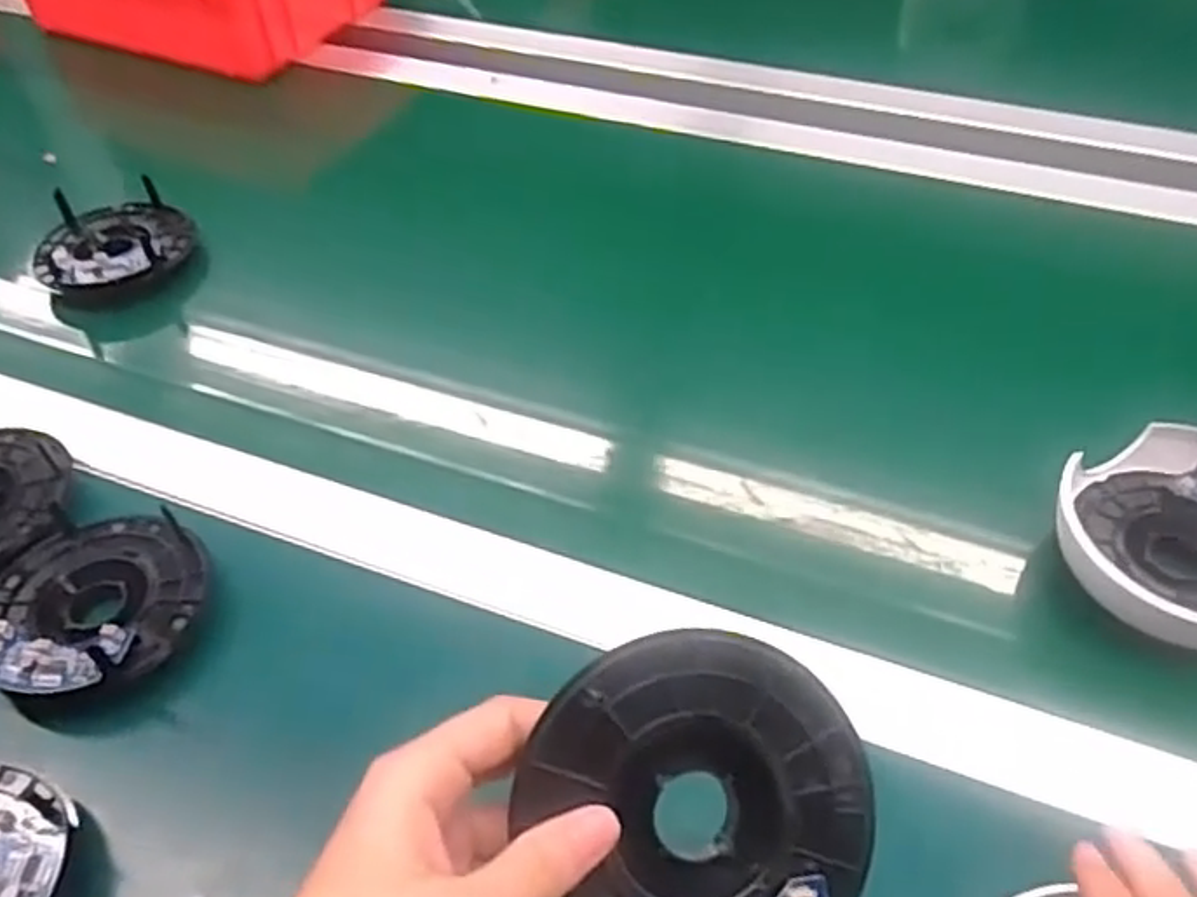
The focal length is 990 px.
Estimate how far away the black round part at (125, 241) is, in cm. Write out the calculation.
Edge pixels: (34, 250), (200, 250)
Real span ≈ 11.1 cm
Apparent span = 200 - 34 = 166 px
Distance = focal length · real span / apparent span = 990 · 11.1 / 166 = 66.2 cm
